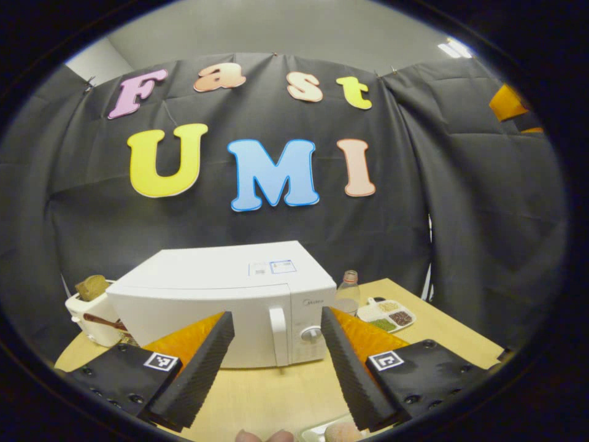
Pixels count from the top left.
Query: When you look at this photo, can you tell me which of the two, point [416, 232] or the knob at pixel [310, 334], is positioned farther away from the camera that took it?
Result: It's point [416, 232].
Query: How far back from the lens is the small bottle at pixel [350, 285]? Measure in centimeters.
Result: 38.5 centimeters, roughly.
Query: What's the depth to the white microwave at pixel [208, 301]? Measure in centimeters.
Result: Roughly 25.8 centimeters.
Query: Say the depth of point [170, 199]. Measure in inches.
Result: 24.7 inches or so.
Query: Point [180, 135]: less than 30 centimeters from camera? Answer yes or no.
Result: No
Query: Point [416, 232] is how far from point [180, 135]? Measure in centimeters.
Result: Somewhere around 121.0 centimeters.
